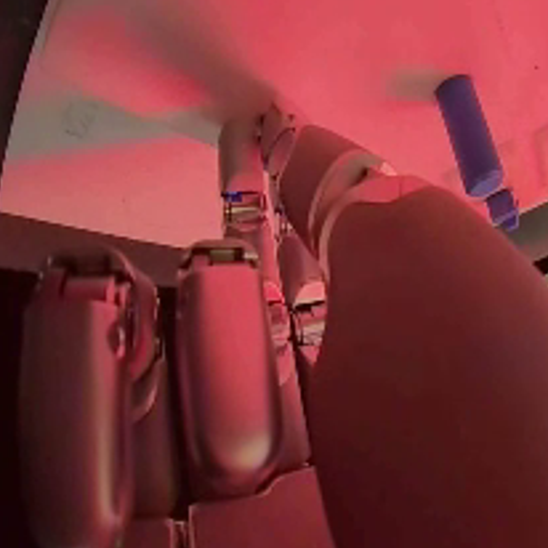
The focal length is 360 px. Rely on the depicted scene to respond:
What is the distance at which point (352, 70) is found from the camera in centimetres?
12.9

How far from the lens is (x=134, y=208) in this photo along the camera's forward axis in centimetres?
20.4

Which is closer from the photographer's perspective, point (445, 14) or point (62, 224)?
point (445, 14)

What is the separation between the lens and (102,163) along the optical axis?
0.163 metres

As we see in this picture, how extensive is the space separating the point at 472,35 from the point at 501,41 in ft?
0.050

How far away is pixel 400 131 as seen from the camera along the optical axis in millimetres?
165

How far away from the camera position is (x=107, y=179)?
17.5 cm

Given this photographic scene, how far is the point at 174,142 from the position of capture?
0.158 meters

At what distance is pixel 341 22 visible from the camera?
109 mm

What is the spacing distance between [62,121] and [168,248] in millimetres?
126

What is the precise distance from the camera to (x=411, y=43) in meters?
0.117

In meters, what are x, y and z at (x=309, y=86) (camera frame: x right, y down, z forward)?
(0.013, -0.060, 0.136)

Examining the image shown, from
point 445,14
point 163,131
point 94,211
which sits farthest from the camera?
point 94,211

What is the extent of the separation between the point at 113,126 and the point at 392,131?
0.426 ft

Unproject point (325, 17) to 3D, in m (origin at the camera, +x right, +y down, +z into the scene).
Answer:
(0.014, -0.069, 0.107)

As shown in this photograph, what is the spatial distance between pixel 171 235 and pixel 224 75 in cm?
12.6

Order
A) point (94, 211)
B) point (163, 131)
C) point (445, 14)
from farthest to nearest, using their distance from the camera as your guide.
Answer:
point (94, 211), point (163, 131), point (445, 14)

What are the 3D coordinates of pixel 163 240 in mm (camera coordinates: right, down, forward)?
(-76, -17, 243)

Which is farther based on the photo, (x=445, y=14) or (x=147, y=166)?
(x=147, y=166)

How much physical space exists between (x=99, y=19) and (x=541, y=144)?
0.244 metres

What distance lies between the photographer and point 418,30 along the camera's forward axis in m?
0.112

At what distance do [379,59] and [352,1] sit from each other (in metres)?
0.028

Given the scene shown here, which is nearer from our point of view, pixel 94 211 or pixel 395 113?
pixel 395 113
